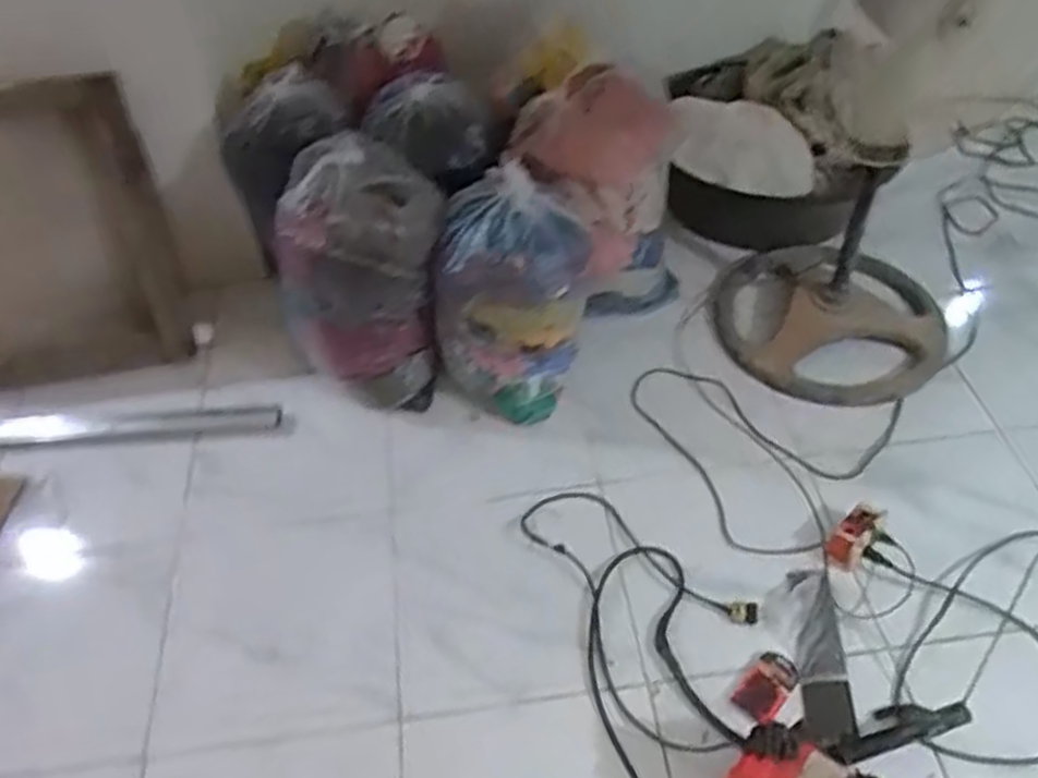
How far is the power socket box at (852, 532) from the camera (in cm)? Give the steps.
Opposite edges: (868, 505), (832, 566)
Physical span ≈ 12.5 cm
Apparent span = √((868 − 832)² + (566 − 505)²) = 71 px
Focal length ≈ 840 px
Depth = focal length × physical span / apparent span = 840 × 12.5 / 71 = 147.9 cm
